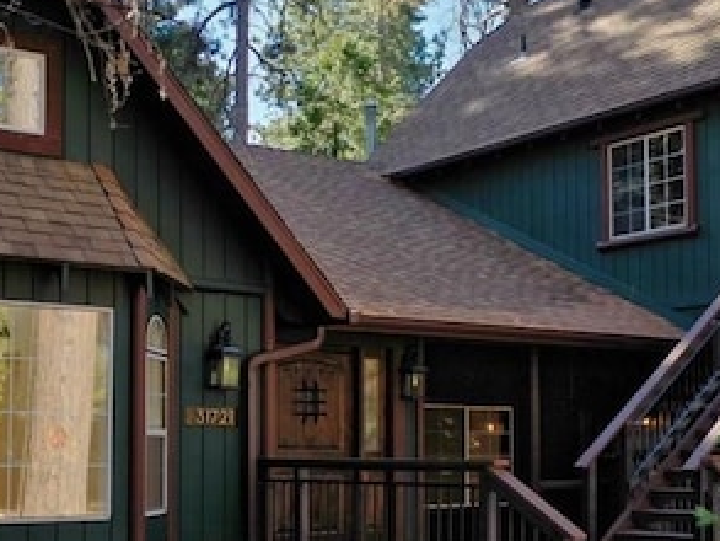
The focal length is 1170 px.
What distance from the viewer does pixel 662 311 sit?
12691 millimetres

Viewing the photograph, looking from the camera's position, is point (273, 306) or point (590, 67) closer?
point (273, 306)

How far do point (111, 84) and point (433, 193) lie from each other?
38.1ft

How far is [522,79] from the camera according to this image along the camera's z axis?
51.8 ft

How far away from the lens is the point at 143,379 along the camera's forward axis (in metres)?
8.22

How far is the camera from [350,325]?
10.0 metres

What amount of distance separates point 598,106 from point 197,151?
18.9 ft

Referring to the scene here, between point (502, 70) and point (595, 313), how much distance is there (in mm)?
5621

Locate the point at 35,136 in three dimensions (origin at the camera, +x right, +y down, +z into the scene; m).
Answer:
(-2.33, -0.96, 8.54)

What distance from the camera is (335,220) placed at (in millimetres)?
13251

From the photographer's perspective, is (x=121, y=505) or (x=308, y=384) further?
(x=308, y=384)

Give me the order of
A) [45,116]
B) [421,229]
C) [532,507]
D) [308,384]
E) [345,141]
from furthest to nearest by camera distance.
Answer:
[345,141] → [421,229] → [308,384] → [45,116] → [532,507]

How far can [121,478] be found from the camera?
810 cm

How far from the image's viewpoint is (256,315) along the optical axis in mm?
9531

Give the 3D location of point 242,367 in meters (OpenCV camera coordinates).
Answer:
(-0.94, 0.77, 9.28)

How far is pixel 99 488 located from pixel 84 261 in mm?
1563

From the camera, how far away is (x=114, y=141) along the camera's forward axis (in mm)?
8881

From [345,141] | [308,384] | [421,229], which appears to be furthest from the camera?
[345,141]

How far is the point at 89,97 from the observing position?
8.86 m

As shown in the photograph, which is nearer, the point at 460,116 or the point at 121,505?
the point at 121,505

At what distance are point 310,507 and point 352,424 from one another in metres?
1.61

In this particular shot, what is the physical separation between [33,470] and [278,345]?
8.49 ft

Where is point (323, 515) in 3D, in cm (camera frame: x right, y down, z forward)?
(-30, 201, 952)
